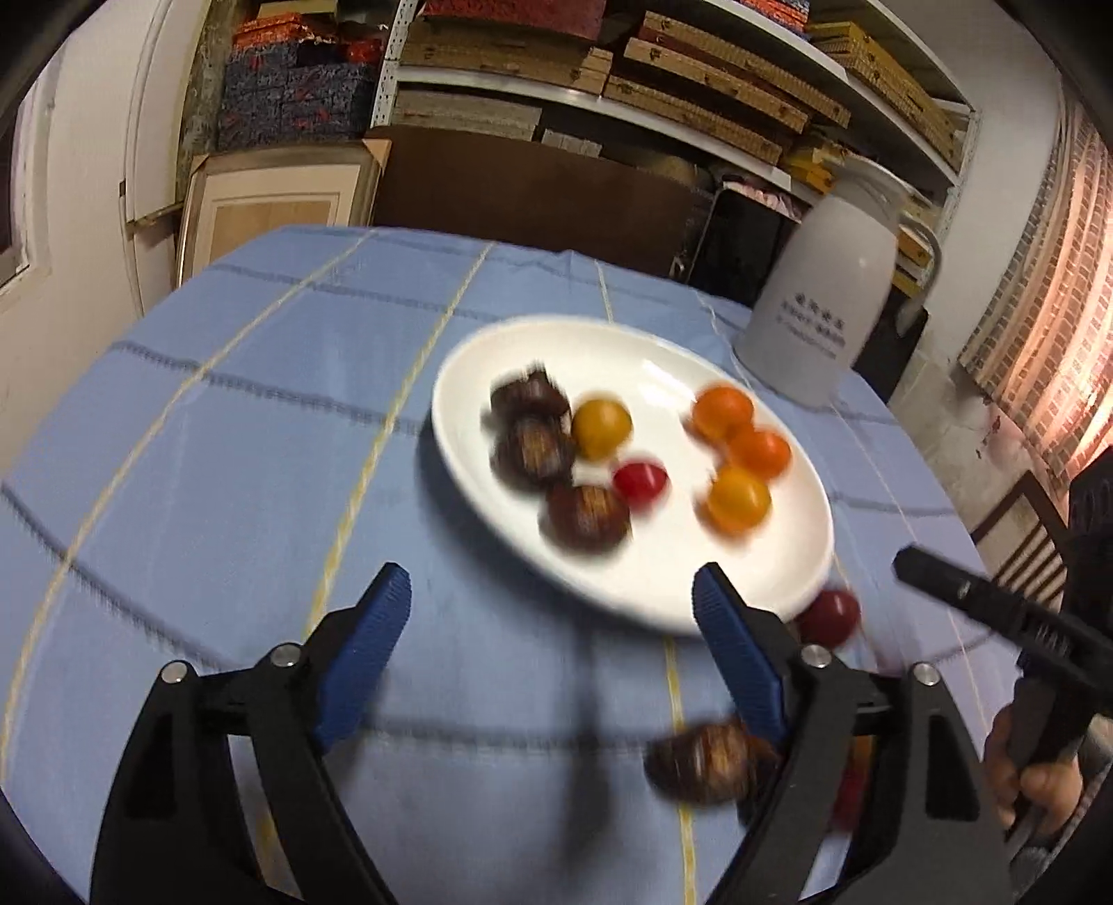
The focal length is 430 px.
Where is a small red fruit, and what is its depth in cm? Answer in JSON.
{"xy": [638, 482], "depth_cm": 21.4}
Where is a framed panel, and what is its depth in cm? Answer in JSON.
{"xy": [279, 202], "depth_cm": 82.0}
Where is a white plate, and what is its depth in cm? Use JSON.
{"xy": [647, 363], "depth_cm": 33.9}
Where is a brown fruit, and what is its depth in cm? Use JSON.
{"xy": [707, 763], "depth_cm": 12.4}
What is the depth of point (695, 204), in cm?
97.9
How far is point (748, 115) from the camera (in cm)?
81.5
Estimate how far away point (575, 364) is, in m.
0.32
